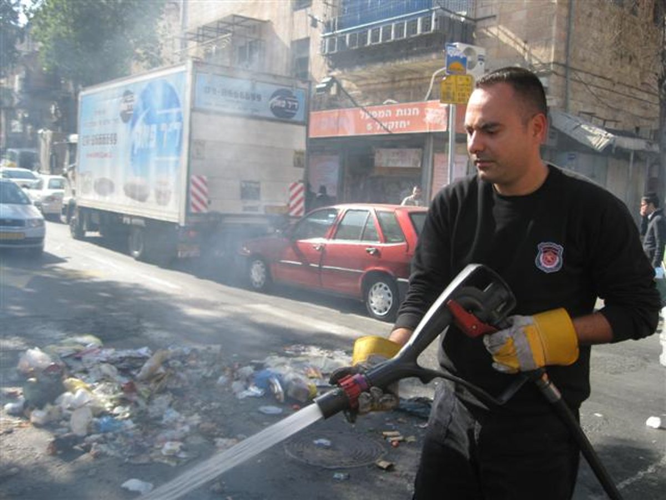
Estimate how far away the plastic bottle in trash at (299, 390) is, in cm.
512.5
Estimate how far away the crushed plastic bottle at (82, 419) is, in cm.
430.5
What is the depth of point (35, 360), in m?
5.250
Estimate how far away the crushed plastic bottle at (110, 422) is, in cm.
435.2
